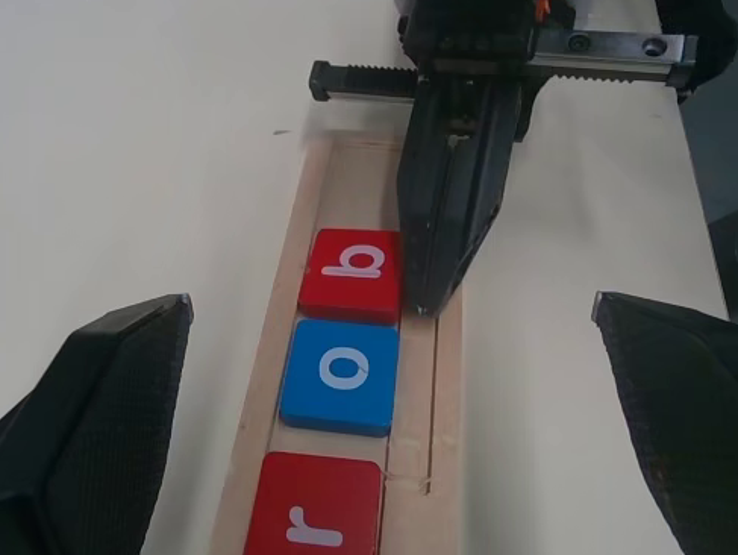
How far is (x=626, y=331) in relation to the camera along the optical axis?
96 mm

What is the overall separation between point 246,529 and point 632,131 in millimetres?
201

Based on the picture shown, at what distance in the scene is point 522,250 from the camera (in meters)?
0.199

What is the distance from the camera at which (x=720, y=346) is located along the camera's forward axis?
75 millimetres

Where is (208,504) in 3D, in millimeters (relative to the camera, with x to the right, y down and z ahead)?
(-45, 63, 164)

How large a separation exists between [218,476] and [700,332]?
13.3 cm

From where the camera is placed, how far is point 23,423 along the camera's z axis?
0.063 m

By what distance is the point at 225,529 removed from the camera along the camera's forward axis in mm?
144

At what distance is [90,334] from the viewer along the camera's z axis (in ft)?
0.250

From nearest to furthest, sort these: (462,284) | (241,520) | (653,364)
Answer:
(653,364), (241,520), (462,284)

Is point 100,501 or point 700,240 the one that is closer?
point 100,501

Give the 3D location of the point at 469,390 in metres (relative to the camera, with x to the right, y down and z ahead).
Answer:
(0.028, 0.032, 0.173)

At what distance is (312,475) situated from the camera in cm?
14.7

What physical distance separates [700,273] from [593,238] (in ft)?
0.117

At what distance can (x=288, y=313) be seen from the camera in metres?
0.178

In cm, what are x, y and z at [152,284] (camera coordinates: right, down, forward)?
(-7.3, 0.2, 19.9)

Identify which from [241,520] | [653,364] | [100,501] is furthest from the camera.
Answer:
[241,520]

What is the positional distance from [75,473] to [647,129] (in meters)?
0.237

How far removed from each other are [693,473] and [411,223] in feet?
0.354

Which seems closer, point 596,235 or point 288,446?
point 288,446

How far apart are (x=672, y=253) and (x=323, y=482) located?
13.8 cm

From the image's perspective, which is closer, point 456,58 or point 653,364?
point 653,364

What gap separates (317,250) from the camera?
184mm
